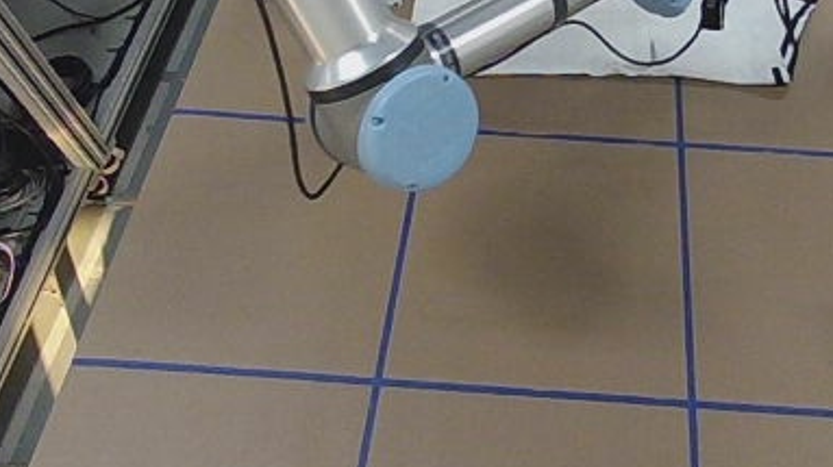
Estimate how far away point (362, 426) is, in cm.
98.8
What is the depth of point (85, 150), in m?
2.052
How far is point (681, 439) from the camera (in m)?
0.980
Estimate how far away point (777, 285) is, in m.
1.099
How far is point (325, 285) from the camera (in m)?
1.095
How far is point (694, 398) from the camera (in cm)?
100.9
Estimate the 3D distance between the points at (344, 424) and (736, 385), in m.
0.493
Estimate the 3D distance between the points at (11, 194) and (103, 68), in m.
0.462
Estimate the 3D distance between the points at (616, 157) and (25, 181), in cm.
161.0
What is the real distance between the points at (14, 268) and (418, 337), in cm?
131.0
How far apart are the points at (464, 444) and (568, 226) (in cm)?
33.3
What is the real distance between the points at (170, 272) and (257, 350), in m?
0.183
